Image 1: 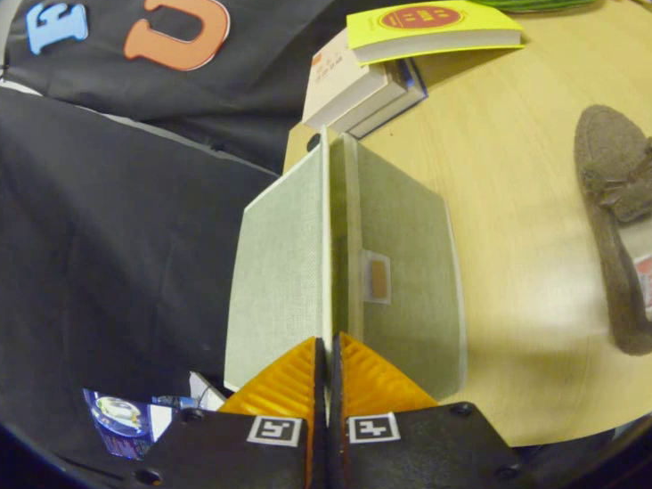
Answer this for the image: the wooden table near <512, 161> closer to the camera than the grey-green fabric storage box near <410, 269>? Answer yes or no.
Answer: No
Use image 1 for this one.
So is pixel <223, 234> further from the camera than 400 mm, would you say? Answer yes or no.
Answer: Yes
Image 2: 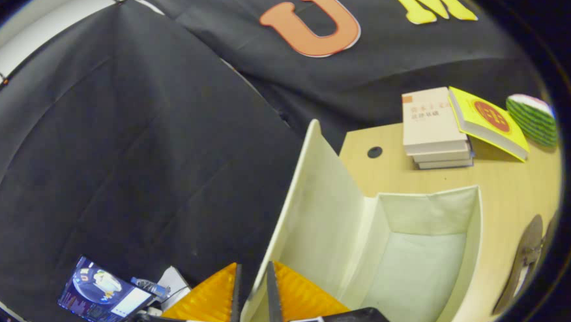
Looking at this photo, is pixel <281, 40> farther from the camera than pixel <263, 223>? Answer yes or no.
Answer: No
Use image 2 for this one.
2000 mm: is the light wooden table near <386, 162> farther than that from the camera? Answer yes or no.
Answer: No
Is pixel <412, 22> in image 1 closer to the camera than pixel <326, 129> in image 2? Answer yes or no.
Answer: Yes
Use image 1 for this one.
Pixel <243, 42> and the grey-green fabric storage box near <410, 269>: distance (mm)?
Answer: Approximately 754 mm
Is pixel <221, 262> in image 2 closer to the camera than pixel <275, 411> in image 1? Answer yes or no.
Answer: No
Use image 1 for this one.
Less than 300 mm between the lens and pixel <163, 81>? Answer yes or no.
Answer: No
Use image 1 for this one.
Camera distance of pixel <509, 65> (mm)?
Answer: Approximately 288 mm
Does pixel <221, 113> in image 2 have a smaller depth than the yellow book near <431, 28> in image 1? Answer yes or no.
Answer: No
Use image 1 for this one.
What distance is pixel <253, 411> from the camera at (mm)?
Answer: Approximately 85 mm
